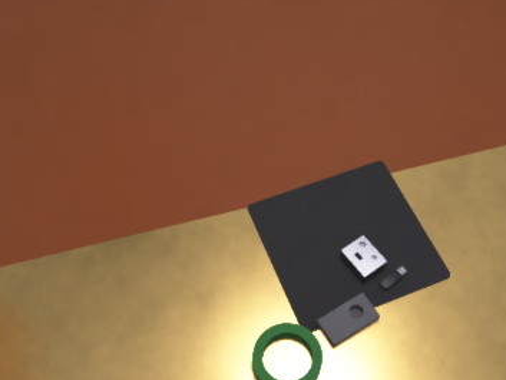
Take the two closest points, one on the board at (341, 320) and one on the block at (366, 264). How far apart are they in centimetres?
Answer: 2.3
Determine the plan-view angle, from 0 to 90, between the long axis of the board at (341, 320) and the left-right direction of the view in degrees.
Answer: 31
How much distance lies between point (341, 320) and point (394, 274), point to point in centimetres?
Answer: 12.6
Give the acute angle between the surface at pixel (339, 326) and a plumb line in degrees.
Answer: 90
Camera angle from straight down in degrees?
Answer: 33
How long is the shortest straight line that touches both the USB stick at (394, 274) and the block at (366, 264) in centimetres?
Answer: 1.4
